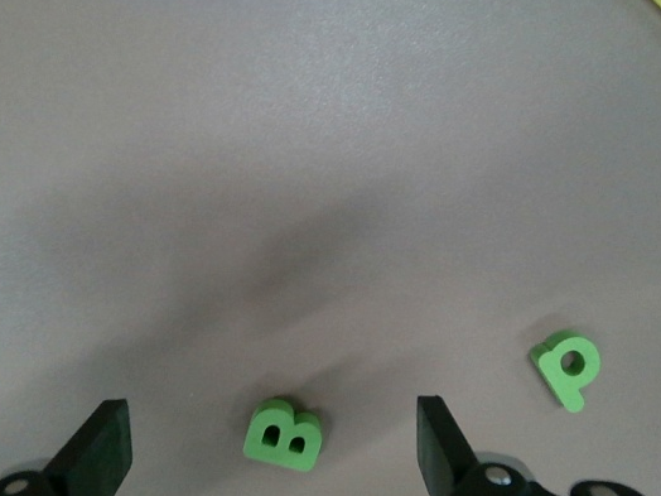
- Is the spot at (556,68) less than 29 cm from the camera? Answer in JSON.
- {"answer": true}
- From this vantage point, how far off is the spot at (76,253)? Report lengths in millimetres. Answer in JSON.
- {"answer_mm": 189}
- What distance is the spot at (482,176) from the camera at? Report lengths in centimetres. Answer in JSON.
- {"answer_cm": 20}
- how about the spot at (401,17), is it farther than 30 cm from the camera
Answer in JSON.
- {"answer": false}
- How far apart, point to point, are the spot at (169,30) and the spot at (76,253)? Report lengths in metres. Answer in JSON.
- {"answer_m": 0.09}
